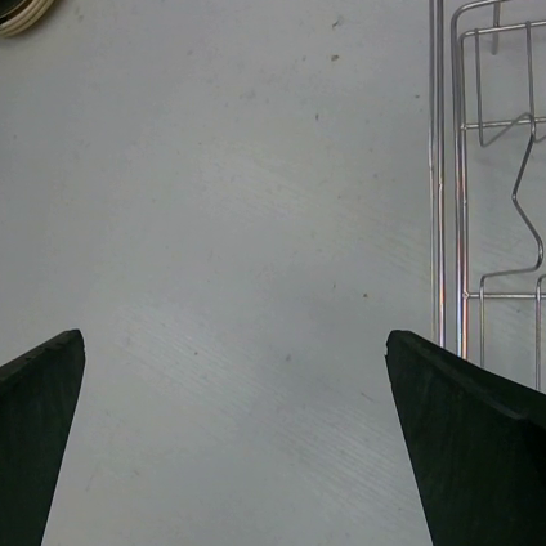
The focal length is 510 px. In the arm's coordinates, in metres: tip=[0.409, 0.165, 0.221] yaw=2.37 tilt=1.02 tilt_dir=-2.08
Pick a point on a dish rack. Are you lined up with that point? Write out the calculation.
Dish rack: at (537, 139)
Spot straight below the gripper: (360, 334)
Offset right in the picture ≈ 0.119 m
Offset up in the picture ≈ 0.124 m
Picture right, in the arm's axes = (cos(yaw), sin(yaw)) = (cos(2.37), sin(2.37)) = (-0.717, 0.697)
Picture up, in the arm's axes = (-sin(yaw), cos(yaw)) = (-0.697, -0.717)
Move = offset right · picture right + offset up · picture up = 0.119 · (-0.717, 0.697) + 0.124 · (-0.697, -0.717) = (-0.172, -0.006) m
Goal = tip + move = (0.409, 0.165) + (-0.172, -0.006) = (0.237, 0.159) m
Distance to move = √((-0.172)² + (-0.006)²) = 0.172 m
Lined up (within 0.02 m)? 0.172 ≥ 0.02, so no
